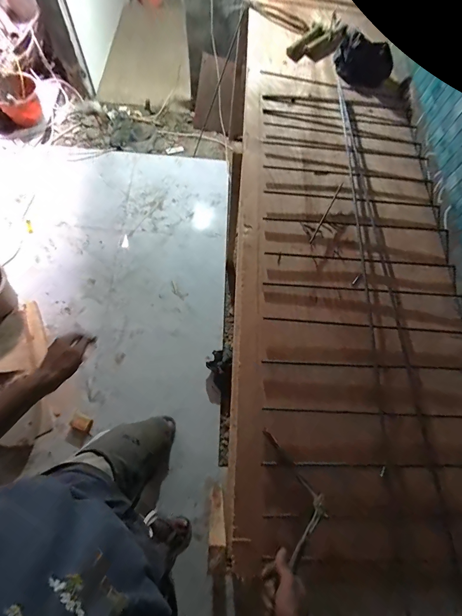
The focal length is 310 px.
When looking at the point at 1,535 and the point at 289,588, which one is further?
the point at 289,588

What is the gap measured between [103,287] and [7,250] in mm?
566

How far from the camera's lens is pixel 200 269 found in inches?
69.23

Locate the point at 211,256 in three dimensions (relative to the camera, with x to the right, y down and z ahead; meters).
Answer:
(-0.114, -0.300, 1.786)

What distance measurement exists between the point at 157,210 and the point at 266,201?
3.442ft

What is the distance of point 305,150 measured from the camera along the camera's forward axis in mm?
1102

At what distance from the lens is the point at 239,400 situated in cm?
75.9

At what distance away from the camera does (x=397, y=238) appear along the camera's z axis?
3.229ft

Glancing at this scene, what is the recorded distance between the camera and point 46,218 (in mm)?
1725

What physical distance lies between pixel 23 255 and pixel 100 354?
2.317 ft

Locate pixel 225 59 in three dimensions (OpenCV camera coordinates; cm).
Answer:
(-3.2, -141.9, 176.3)

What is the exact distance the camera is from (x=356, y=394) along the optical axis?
2.443 feet

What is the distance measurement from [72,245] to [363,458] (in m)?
1.669

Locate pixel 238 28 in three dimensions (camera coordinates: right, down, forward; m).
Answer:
(0.040, -1.479, 1.632)

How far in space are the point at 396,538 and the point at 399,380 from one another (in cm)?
35.4

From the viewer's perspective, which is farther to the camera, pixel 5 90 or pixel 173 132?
pixel 173 132

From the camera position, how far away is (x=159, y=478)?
1.268m

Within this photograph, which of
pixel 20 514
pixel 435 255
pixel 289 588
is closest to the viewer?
pixel 20 514

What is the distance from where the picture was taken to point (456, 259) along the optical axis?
96.0 cm

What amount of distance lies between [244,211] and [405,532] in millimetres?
936

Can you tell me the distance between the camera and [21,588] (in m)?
0.217

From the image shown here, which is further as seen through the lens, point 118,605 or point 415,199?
point 415,199

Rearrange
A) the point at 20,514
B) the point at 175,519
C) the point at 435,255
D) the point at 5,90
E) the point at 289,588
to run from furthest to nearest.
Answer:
the point at 5,90 > the point at 175,519 > the point at 435,255 > the point at 289,588 > the point at 20,514
